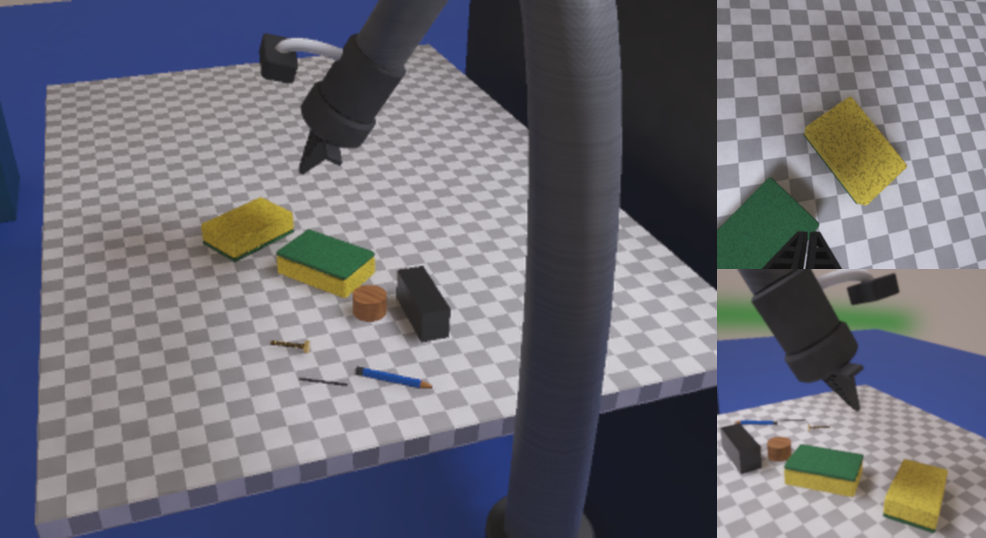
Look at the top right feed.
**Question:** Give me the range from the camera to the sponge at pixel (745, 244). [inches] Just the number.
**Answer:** 7.5

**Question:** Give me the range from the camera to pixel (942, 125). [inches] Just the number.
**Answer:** 12.7

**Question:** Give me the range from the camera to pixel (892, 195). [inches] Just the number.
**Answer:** 10.9

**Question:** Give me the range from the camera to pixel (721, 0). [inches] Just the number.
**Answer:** 10.8

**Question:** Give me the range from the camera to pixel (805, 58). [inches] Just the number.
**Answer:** 11.4

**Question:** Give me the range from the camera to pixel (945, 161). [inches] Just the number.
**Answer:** 12.2

